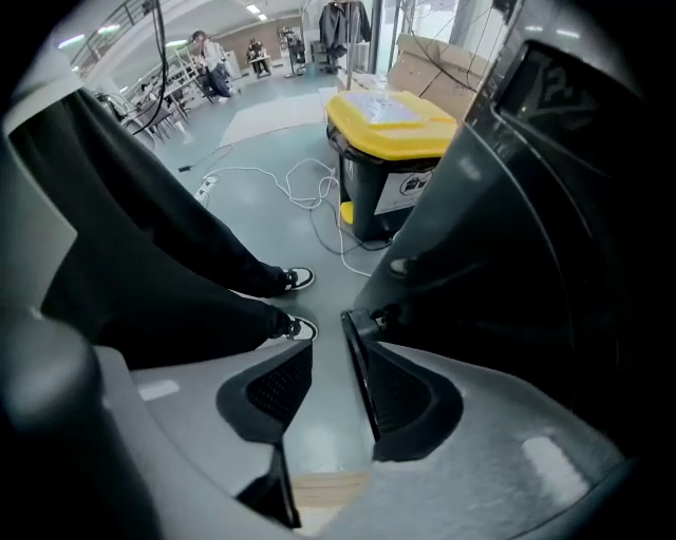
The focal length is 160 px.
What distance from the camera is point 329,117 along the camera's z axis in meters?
0.363

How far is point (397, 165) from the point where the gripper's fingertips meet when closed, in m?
0.373

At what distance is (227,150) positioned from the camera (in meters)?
1.118

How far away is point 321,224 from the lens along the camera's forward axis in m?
0.815

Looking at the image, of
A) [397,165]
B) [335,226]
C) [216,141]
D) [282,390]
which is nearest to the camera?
[282,390]

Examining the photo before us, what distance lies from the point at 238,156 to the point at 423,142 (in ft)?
4.748

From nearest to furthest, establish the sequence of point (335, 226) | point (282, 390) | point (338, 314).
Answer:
point (282, 390) → point (338, 314) → point (335, 226)

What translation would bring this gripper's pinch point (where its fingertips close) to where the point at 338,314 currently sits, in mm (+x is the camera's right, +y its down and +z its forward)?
(11, 166, 583)

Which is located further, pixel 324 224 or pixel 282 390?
pixel 324 224

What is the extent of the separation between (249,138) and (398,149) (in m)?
1.571

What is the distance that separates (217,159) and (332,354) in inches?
70.83

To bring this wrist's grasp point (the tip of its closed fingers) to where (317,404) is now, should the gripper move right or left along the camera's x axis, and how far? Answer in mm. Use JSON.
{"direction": "left", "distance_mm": 83}

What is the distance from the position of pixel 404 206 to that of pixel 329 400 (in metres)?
0.863

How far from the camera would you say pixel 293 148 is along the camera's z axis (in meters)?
1.025

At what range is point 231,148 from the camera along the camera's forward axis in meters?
1.120

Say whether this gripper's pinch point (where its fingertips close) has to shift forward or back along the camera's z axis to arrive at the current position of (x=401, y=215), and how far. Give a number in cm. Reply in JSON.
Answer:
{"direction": "forward", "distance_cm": 49.2}

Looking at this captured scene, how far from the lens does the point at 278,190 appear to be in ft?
2.969

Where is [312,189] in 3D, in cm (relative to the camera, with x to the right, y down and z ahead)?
(-15.1, -45.4, 88.6)

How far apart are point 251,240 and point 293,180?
45.6 cm

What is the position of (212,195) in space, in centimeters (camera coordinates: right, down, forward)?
(-93.1, -52.5, 95.6)

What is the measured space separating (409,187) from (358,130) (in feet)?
0.741

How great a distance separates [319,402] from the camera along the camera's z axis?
58.3 centimetres

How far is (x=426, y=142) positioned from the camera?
283mm

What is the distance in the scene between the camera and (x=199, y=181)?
103.0 cm

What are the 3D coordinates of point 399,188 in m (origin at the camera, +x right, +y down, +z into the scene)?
(0.183, -0.228, 0.425)

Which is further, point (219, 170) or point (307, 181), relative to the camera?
point (219, 170)

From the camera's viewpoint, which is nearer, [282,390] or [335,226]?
[282,390]
